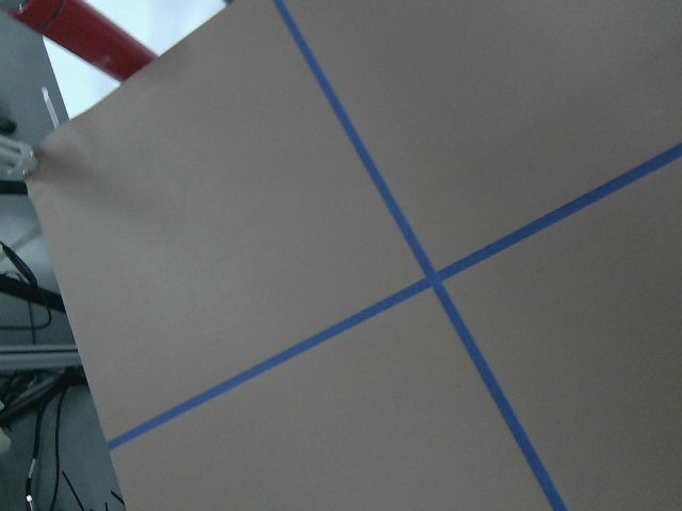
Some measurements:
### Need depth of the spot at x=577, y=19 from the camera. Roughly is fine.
about 44 cm

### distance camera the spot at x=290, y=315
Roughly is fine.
about 49 cm

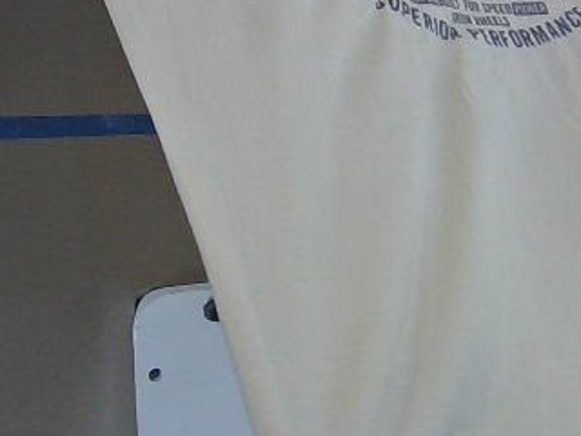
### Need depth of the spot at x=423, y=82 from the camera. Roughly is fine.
about 39 cm

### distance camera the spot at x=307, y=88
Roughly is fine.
about 36 cm

